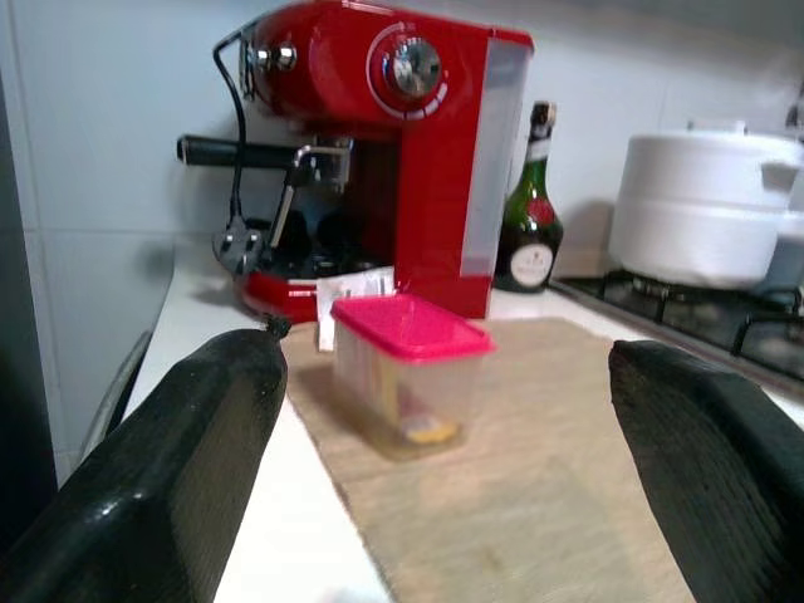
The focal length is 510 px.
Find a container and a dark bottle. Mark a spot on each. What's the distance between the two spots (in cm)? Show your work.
Container: pixel (408, 357), depth ≈ 25.3 cm
Dark bottle: pixel (532, 233), depth ≈ 64.0 cm
Gap across the image ≈ 19.6 cm
Depth gap = 64.0 - 25.3 = 38.7 cm
Straight-line distance = sqrt(gap across the image^2 + depth gap^2) = sqrt(19.6^2 + 38.7^2) = 43.4 cm
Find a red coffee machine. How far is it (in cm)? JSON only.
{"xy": [406, 97], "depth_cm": 43.1}
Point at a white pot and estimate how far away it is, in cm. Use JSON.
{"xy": [701, 216], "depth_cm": 57.8}
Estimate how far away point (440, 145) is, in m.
0.46
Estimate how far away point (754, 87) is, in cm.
87.8
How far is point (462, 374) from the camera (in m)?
0.28
